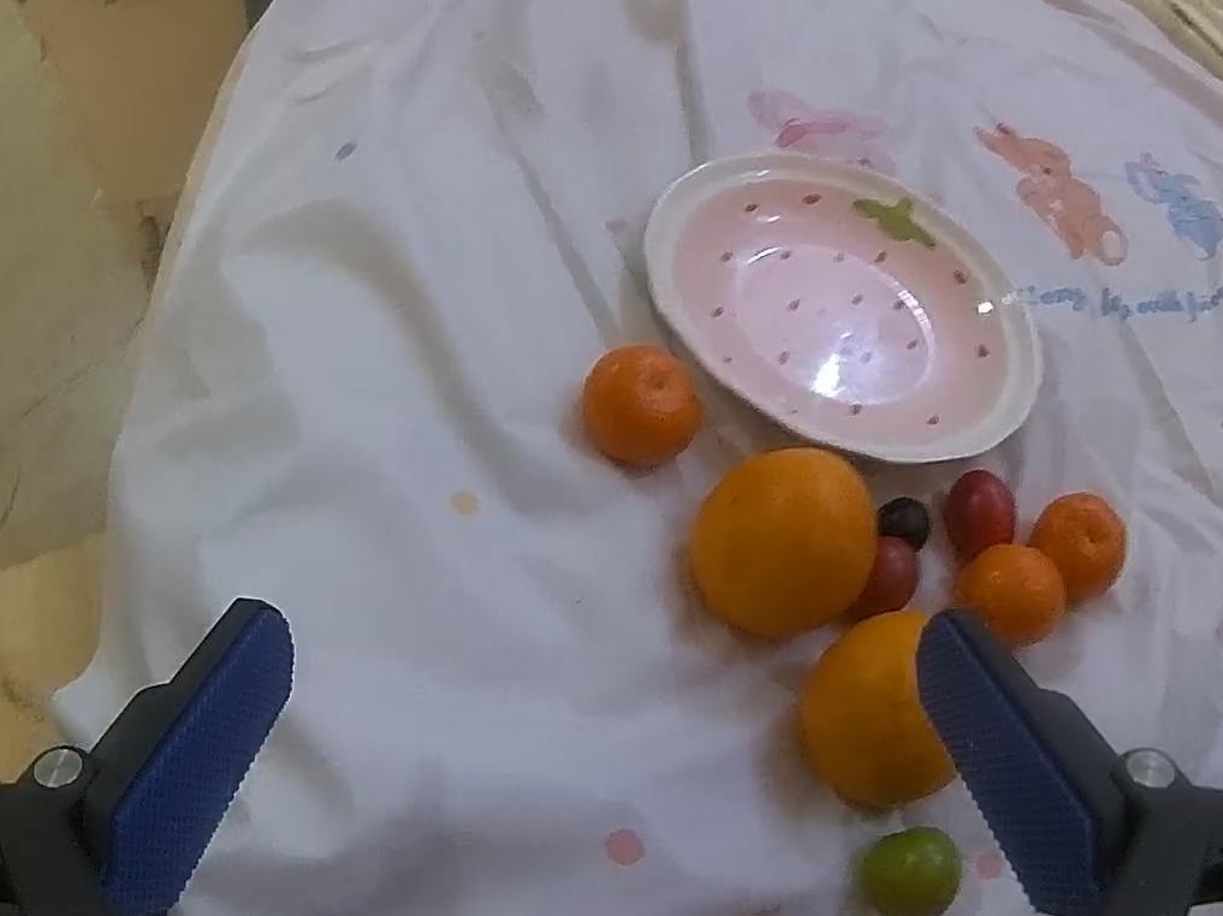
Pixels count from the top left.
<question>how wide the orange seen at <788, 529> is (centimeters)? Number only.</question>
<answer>6.2</answer>
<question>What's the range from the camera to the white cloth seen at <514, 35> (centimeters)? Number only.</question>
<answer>43.0</answer>
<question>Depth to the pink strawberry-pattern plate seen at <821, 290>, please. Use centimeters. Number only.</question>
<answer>35.5</answer>
